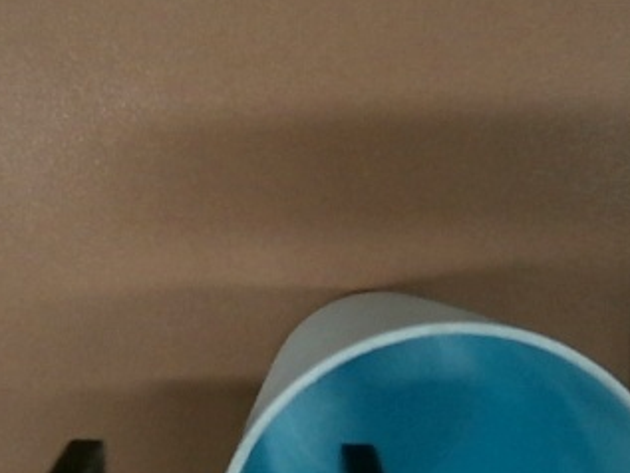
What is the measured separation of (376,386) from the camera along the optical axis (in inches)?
7.94

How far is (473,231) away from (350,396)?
53mm

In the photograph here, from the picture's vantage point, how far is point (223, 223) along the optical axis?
198mm

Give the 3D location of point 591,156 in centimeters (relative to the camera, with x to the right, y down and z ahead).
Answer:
(7.1, -2.1, 20.3)

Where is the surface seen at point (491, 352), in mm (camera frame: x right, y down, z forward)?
(44, 29, 196)

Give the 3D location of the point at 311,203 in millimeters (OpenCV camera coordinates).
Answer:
(-1, -9, 199)

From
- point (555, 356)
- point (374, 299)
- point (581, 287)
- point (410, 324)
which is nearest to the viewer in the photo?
point (410, 324)

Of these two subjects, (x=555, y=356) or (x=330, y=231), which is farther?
(x=330, y=231)

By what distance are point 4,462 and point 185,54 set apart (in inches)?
4.61

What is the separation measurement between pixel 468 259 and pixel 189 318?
0.243 feet

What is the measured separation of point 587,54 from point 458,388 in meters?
0.092

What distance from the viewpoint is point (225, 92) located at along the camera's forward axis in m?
0.195

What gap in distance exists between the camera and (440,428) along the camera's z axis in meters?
0.201

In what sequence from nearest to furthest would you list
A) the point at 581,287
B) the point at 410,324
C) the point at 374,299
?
the point at 410,324, the point at 374,299, the point at 581,287

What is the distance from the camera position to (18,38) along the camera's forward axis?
189mm

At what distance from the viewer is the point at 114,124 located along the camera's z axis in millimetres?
193

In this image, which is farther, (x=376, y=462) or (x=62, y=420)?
(x=62, y=420)

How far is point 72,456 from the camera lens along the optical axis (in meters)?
0.150

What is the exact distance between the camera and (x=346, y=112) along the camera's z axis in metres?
0.197

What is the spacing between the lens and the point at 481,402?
0.197 metres

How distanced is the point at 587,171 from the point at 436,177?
0.039 m

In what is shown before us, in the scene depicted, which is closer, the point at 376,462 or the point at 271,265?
the point at 376,462
